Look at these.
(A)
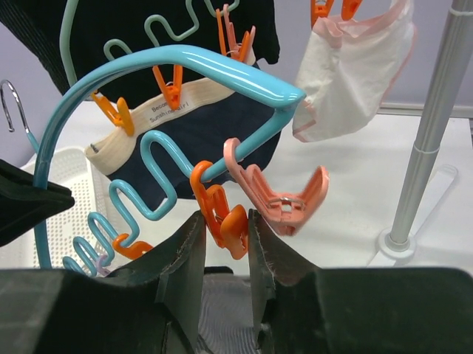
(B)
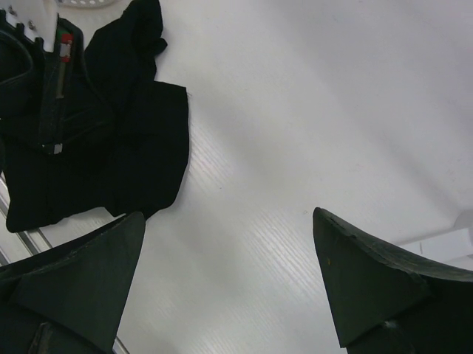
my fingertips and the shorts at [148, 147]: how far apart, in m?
Looks like 0.205m.
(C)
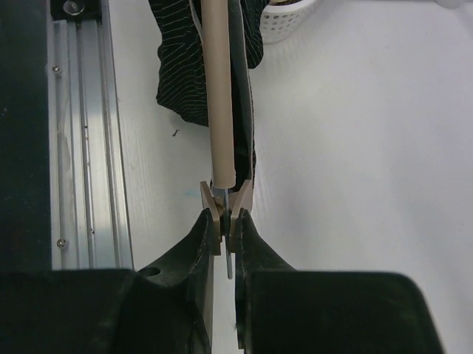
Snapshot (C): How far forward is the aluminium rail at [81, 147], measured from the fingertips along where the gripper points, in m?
I'd say 0.192m.
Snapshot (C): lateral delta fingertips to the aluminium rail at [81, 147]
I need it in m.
0.196m to the left, approximately.
